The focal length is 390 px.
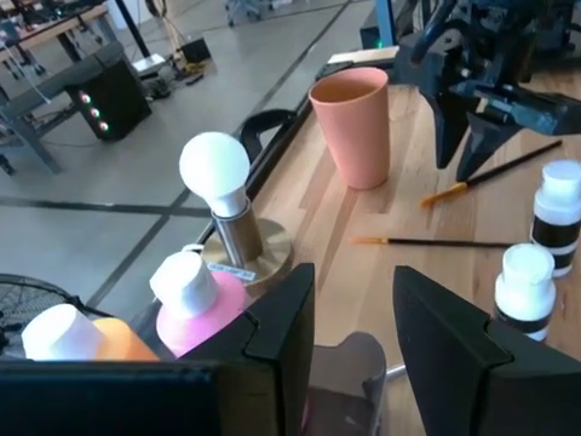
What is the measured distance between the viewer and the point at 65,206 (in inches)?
104.27

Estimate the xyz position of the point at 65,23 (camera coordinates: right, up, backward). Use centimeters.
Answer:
(-169.2, 147.0, -308.7)

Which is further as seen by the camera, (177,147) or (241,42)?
(241,42)

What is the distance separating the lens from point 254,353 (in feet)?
0.202

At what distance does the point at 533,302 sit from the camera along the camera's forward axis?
21.8 centimetres

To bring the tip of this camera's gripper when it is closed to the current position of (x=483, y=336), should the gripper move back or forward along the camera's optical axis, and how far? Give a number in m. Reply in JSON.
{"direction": "back", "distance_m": 0.044}

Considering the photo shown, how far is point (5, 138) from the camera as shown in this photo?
3293 mm

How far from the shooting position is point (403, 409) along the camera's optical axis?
27.0 cm

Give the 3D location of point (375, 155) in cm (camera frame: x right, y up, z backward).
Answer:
(9.7, 7.1, -43.9)

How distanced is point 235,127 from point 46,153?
1.481 metres

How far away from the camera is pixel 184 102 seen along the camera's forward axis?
11.643 feet

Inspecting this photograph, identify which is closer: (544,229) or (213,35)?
(544,229)

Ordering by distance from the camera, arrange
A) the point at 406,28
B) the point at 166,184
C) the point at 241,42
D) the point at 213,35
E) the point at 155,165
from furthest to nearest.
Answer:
the point at 213,35, the point at 241,42, the point at 155,165, the point at 166,184, the point at 406,28

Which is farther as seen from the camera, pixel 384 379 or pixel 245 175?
pixel 245 175

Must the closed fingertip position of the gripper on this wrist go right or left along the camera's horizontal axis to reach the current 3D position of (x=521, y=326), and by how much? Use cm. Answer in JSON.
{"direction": "right", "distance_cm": 12.4}

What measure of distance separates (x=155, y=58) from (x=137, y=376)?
4450 millimetres

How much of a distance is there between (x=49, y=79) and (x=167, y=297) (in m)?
3.505

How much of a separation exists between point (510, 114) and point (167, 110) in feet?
11.634

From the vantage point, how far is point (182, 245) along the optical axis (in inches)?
76.81

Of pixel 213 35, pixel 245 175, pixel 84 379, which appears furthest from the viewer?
pixel 213 35

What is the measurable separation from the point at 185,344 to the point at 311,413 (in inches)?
5.30

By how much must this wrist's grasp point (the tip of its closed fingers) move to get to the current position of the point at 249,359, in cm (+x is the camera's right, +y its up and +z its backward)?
(-2.5, -0.1, 4.9)

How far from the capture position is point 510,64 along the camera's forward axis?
0.953ft

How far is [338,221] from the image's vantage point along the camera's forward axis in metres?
0.445

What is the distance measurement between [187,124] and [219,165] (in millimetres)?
3007

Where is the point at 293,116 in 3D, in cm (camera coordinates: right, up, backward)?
(0.6, 16.0, -62.3)

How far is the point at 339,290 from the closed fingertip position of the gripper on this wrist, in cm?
26.7
